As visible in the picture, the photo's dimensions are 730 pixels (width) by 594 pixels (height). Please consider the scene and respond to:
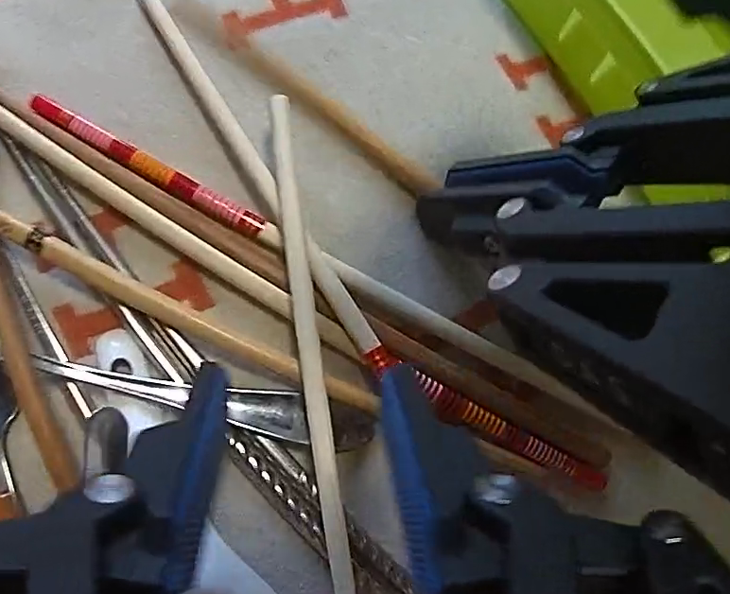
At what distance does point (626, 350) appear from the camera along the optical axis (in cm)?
7.8

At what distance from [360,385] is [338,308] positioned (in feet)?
0.077

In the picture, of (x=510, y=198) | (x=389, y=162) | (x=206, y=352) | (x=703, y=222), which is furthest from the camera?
(x=389, y=162)

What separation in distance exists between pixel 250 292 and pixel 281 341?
1.7cm

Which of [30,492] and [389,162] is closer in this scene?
[30,492]

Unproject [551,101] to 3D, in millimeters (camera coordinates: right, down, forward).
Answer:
(72, -71, 203)

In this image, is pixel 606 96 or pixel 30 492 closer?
pixel 30 492

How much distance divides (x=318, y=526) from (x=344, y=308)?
6.4 cm

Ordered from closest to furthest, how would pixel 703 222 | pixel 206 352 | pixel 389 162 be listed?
pixel 703 222
pixel 206 352
pixel 389 162

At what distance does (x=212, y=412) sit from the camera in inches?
4.08

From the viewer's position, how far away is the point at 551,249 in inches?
4.51

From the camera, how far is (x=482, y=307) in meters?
0.180

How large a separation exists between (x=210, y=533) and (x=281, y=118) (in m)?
0.126

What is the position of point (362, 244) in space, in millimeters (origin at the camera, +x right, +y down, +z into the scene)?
(-1, -16, 177)

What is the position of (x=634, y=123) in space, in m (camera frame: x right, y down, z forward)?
(0.069, -0.042, 0.132)

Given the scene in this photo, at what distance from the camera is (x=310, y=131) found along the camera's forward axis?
0.594ft

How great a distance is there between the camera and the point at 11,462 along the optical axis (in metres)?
0.144

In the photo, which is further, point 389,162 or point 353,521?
point 389,162

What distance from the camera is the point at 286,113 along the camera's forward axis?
0.177 m

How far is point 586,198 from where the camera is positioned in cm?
13.4

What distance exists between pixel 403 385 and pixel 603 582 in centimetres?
5.7

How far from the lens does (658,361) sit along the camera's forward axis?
0.073m

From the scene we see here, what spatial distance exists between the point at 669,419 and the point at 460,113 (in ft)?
0.475
